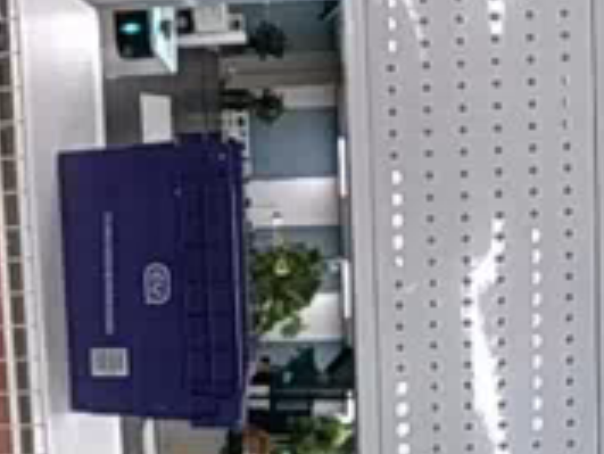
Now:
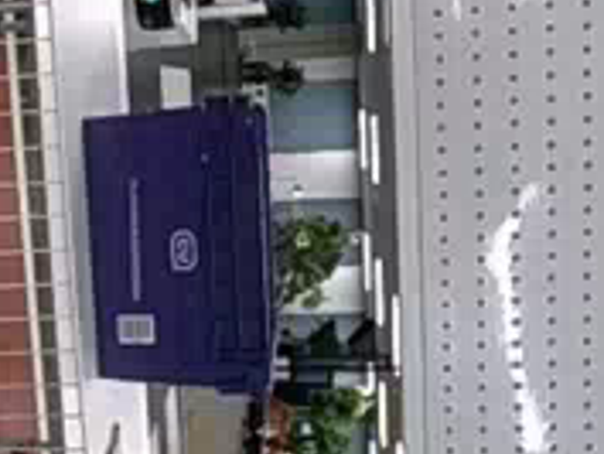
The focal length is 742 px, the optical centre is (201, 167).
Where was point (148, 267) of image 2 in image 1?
[121, 301]
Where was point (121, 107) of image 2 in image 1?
[96, 141]
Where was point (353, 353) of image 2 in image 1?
[332, 381]
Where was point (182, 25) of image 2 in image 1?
[161, 55]
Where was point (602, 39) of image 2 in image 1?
[546, 94]
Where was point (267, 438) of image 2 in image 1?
out of view
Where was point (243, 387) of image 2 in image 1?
[215, 421]
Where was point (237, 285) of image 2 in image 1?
[210, 318]
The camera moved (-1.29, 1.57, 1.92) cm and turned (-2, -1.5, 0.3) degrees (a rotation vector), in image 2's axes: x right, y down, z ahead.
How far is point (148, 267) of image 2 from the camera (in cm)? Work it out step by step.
In image 1: (121, 301)
Lens distortion: small
Corrected for the turn = (121, 301) rotated by (2, 1.5, -0.3) degrees = (142, 274)
Parallax in y = 274 - 267 = 7 px, too small to triangulate
Depth: about 137.4 cm
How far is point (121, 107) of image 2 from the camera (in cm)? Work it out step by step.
In image 1: (96, 141)
Lens distortion: small
Corrected for the turn = (96, 141) rotated by (2, 1.5, -0.3) degrees = (115, 116)
Parallax in y = 116 - 107 = 9 px, too small to triangulate
Depth: about 164.2 cm
